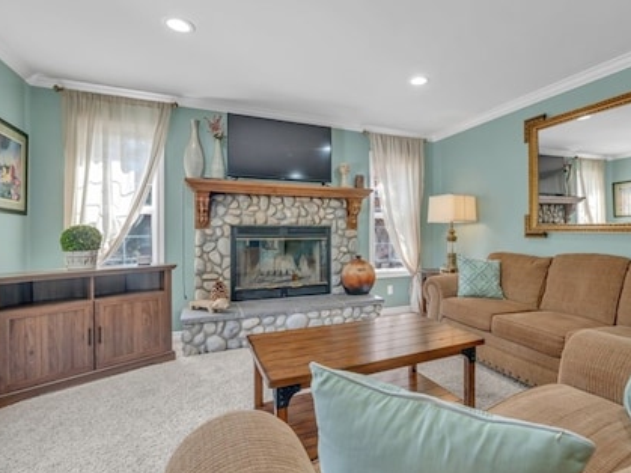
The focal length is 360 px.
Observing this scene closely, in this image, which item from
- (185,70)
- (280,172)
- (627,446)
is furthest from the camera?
(280,172)

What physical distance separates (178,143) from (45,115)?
3.32 ft

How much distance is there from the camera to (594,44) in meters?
2.23

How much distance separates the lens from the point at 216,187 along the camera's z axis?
3.73 m

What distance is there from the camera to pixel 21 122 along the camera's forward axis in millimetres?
3352

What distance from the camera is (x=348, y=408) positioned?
2.04 ft

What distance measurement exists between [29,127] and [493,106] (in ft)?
14.1

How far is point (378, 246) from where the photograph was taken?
4649mm

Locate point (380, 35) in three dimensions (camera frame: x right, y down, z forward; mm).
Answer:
(460, -1361, 2367)

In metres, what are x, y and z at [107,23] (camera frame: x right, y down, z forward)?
(-1.27, -1.35, 2.49)

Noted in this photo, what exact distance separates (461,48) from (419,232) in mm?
2499

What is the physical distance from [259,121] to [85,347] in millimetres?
2582

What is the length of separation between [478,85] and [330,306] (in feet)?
8.35

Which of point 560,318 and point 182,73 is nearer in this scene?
point 560,318

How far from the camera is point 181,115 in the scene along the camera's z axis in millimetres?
3837

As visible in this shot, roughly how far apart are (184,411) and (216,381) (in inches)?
16.8

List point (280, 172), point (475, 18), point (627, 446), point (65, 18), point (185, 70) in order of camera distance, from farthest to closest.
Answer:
point (280, 172)
point (185, 70)
point (65, 18)
point (475, 18)
point (627, 446)

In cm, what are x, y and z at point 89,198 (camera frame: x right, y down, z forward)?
(-194, -34, 351)

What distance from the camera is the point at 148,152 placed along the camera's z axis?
3653 mm

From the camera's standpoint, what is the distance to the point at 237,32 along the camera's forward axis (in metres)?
2.46

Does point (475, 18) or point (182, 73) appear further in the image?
point (182, 73)

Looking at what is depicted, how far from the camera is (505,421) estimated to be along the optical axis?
51 centimetres

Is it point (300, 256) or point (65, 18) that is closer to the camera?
point (65, 18)
